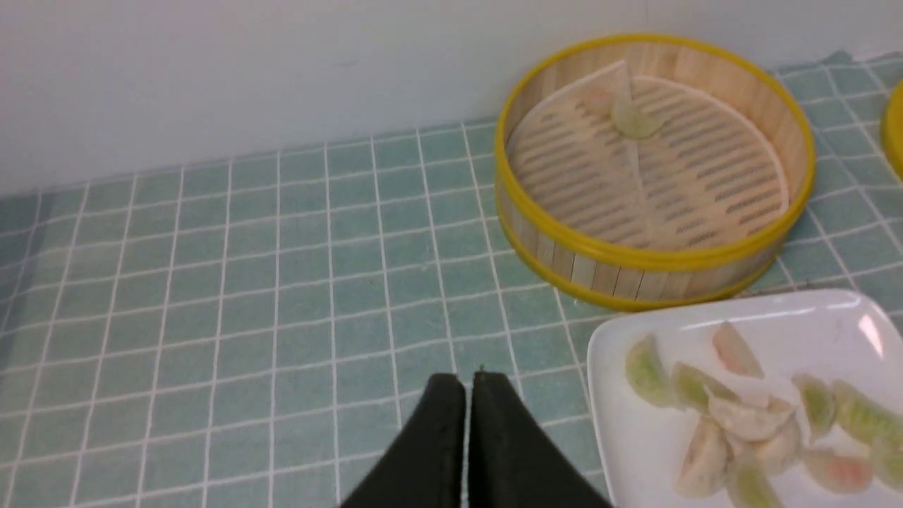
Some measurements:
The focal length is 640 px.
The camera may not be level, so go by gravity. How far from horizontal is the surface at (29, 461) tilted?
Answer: approximately 0 degrees
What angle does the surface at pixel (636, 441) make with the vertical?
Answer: approximately 89 degrees
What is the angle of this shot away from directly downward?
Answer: approximately 36 degrees
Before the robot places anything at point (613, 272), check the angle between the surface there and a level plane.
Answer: approximately 90 degrees
